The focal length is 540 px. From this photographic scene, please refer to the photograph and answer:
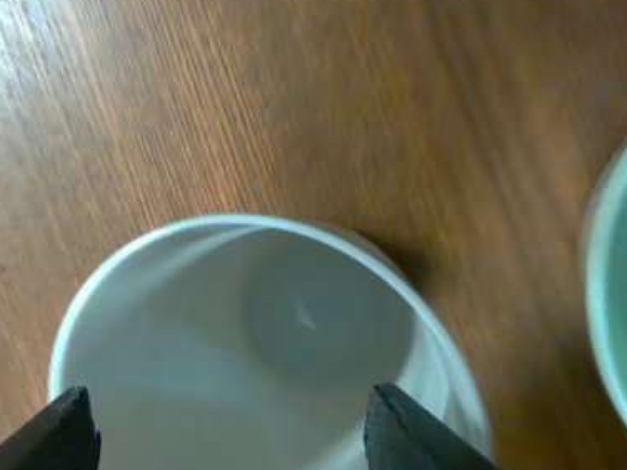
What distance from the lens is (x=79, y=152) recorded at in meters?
0.182

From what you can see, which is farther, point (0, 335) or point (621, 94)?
point (0, 335)

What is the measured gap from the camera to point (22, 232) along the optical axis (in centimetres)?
18.9

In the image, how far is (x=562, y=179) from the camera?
0.531 feet

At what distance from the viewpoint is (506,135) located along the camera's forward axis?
163mm

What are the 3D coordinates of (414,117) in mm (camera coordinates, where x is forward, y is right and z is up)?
(165, 29, 35)

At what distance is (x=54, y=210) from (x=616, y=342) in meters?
0.180

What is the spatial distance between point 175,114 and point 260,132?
3.0cm

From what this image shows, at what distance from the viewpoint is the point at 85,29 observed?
0.177m

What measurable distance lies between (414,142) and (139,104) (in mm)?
91

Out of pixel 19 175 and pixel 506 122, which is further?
pixel 19 175

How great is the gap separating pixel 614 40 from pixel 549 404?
4.07 inches

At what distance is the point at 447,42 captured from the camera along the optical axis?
0.161m

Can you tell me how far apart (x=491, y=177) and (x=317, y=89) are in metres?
0.057

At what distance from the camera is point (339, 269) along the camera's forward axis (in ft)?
0.561

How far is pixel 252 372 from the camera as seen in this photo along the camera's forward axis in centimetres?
16.5

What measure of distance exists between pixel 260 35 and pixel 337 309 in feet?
0.293

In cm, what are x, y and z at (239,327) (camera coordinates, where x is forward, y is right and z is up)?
(16.6, -2.3, -2.8)

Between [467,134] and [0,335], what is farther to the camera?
[0,335]

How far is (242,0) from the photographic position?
16.8 centimetres

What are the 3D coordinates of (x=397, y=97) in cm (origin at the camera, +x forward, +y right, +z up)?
(16.5, 2.4, 4.1)
